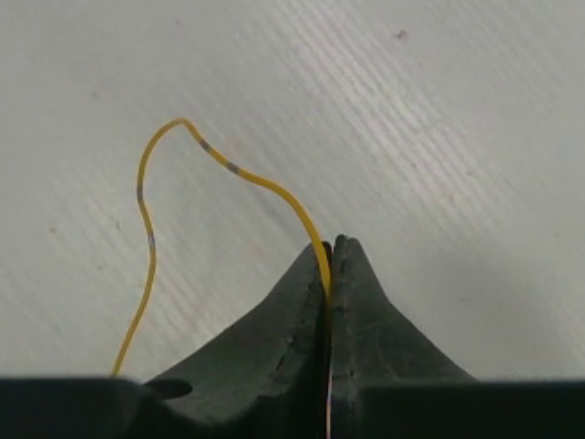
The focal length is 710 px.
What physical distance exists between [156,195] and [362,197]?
0.199 ft

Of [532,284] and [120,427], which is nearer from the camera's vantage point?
[120,427]

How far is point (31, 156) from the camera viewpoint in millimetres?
219

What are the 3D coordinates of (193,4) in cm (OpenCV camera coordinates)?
(-3.0, -6.5, 21.1)

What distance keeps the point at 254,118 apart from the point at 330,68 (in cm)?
2.6

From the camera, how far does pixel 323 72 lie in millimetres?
201

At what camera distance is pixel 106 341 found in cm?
21.0

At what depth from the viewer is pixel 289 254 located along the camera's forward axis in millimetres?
200

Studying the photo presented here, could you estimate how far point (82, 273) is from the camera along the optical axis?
213 millimetres

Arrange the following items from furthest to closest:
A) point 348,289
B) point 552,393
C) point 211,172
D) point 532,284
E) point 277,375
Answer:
point 211,172, point 532,284, point 348,289, point 277,375, point 552,393

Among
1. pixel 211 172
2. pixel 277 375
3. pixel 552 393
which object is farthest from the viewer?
pixel 211 172

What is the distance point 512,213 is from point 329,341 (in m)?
0.106

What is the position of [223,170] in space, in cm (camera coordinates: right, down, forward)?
(-1.9, -1.4, 20.5)

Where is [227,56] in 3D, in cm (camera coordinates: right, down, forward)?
(-1.9, -4.8, 20.8)

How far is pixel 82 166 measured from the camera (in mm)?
215

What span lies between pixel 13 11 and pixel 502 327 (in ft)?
0.575

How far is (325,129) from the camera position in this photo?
20.0 cm

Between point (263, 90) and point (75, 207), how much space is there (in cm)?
6.5

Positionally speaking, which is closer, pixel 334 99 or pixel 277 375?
pixel 277 375

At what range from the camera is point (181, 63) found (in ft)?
0.691

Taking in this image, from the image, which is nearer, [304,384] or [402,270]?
[304,384]

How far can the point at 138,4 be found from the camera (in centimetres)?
21.5

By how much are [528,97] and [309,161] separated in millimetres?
64
